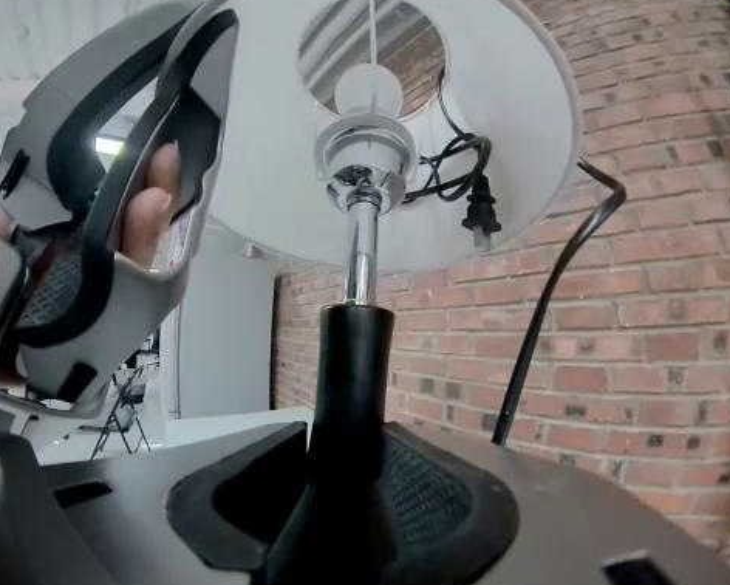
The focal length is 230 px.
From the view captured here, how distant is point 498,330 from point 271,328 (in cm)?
115.5

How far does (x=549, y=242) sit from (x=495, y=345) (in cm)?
25.1

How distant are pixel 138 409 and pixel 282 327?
2.74 m

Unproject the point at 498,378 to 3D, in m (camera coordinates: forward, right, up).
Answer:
(0.468, 0.301, -0.186)

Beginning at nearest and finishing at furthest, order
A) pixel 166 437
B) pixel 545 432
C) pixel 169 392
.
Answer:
pixel 545 432, pixel 166 437, pixel 169 392

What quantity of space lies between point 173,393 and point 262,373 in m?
0.48

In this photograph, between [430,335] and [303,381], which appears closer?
[430,335]

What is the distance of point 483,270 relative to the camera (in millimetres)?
531

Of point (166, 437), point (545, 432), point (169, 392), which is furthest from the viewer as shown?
point (169, 392)

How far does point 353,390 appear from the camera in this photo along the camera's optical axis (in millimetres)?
91

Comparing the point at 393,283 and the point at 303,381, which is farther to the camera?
the point at 303,381

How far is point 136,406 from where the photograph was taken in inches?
78.93

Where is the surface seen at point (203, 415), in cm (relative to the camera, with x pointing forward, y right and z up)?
(91.9, -80.6, -61.4)

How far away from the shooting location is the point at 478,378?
19.74 inches

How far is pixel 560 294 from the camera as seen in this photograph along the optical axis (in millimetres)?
402

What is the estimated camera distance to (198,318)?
0.98 m

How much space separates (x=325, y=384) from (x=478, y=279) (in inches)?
21.06

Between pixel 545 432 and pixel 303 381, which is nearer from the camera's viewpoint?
pixel 545 432

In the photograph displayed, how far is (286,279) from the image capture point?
4.335ft

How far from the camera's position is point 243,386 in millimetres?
1101

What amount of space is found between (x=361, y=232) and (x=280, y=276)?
1401 millimetres

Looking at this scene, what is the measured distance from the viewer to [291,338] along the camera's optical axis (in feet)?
3.94

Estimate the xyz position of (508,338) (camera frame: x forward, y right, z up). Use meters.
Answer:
(0.469, 0.315, -0.096)
